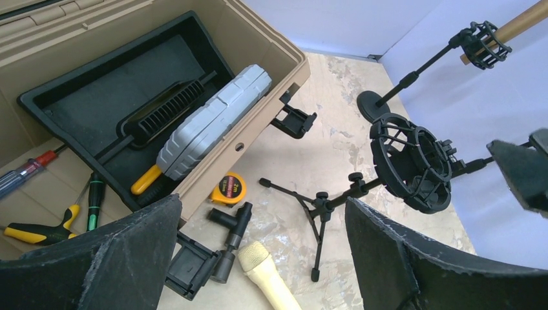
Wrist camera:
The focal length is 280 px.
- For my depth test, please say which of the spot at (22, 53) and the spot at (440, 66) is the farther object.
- The spot at (440, 66)
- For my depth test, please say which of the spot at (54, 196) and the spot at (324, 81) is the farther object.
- The spot at (324, 81)
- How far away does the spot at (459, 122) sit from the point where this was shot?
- About 74.7 centimeters
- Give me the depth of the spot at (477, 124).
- About 71.2 centimeters
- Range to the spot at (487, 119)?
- About 69.3 centimeters
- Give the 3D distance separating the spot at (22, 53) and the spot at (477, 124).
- About 88.6 centimeters
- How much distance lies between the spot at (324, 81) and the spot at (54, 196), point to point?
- About 61.3 centimeters
